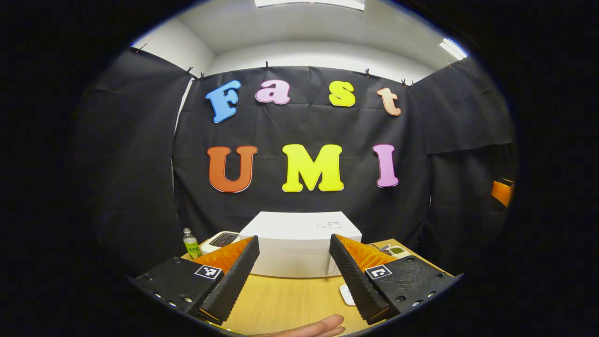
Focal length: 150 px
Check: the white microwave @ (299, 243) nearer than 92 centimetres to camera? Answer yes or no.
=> yes
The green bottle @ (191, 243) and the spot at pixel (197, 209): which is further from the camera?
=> the spot at pixel (197, 209)
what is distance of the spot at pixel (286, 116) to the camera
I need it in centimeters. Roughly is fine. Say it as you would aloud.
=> eighty-six centimetres
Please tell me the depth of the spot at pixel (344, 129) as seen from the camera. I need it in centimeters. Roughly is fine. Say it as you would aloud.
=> eighty-seven centimetres
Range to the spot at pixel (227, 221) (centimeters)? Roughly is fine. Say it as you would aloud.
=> seventy-eight centimetres
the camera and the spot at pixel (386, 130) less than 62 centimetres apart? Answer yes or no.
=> no
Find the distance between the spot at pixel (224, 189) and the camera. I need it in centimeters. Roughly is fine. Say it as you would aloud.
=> eighty centimetres
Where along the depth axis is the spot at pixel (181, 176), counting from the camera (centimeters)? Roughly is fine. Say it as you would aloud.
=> seventy-six centimetres
